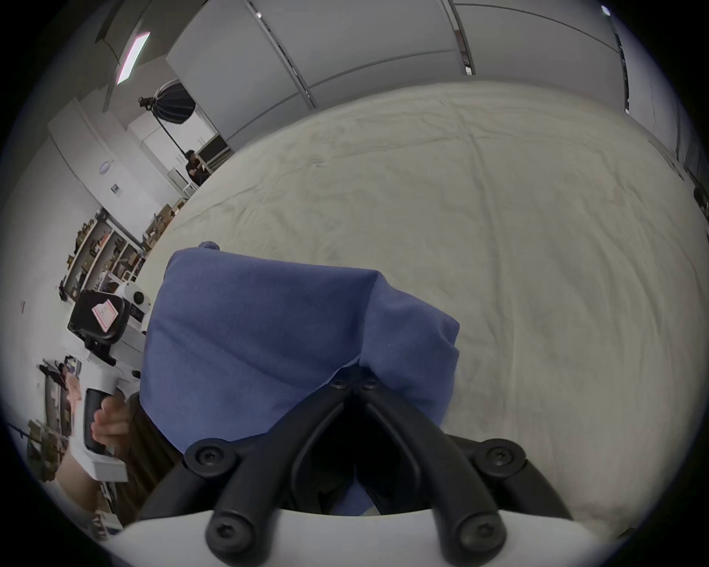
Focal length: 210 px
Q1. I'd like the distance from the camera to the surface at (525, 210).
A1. Approximately 0.109 m.

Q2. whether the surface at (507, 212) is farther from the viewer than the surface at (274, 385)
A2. No.

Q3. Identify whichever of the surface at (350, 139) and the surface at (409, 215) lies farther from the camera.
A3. Farther: the surface at (350, 139)

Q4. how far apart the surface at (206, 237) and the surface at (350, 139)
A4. Just about 0.287 m.

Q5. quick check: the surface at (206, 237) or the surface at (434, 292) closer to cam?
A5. That would be the surface at (434, 292).

